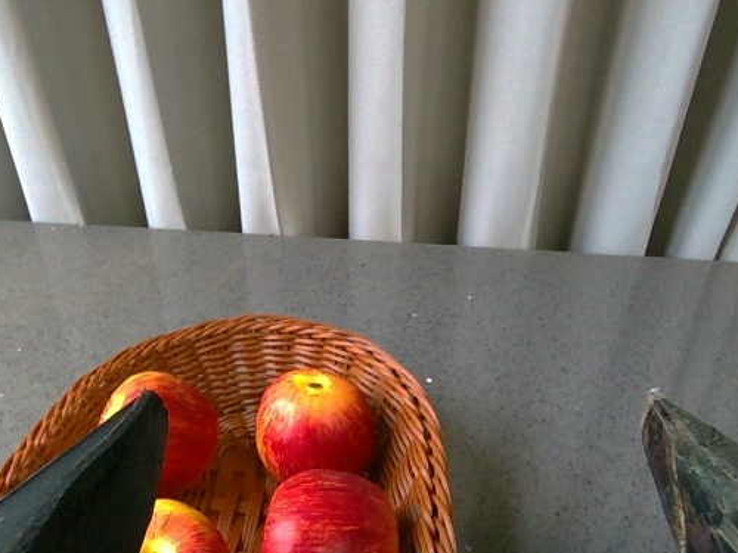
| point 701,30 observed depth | 54.5 cm |
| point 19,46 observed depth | 60.0 cm |
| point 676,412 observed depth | 9.3 cm |
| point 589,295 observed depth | 61.0 cm |
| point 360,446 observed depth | 34.1 cm |
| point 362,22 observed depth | 57.5 cm |
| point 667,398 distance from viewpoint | 47.4 cm |
